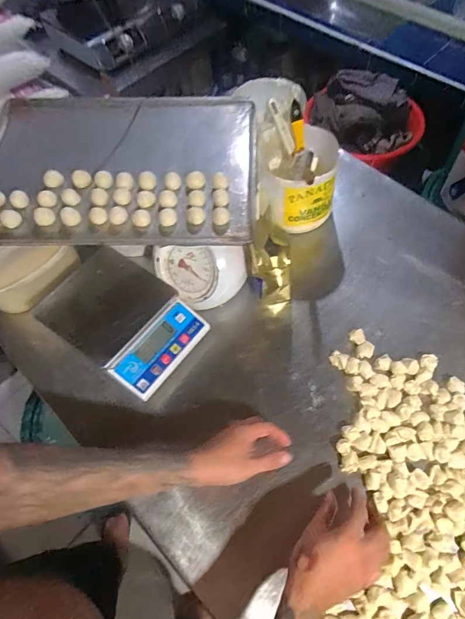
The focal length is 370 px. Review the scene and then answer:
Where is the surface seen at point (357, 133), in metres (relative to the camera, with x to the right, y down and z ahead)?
(0.401, -0.552, 1.193)

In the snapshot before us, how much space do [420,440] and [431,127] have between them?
134.3cm

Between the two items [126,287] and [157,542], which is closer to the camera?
[157,542]

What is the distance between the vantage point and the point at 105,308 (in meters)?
0.657

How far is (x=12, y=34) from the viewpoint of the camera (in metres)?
1.549

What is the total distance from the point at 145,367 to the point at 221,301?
0.196 meters

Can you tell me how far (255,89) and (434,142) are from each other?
0.964 meters

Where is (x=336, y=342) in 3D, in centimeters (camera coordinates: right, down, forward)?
(19.8, 6.4, 67.2)

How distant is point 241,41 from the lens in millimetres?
1789

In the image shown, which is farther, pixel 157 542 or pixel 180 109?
pixel 180 109

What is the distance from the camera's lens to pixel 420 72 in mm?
1368

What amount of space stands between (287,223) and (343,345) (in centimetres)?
28.2

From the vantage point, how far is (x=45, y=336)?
739 mm

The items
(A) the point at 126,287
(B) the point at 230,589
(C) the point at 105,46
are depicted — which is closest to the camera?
(B) the point at 230,589

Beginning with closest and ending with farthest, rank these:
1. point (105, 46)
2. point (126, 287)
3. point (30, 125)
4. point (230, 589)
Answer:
point (230, 589)
point (126, 287)
point (30, 125)
point (105, 46)

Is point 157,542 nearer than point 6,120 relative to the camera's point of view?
Yes

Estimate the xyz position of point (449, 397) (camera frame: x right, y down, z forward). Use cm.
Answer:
(37.2, 15.1, 58.4)

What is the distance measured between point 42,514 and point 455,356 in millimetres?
667

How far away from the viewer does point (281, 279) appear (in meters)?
0.647

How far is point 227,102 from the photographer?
29.10 inches

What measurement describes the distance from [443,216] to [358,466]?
1.948ft

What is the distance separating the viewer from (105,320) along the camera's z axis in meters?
0.644

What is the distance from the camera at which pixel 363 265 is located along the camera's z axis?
75.3 cm
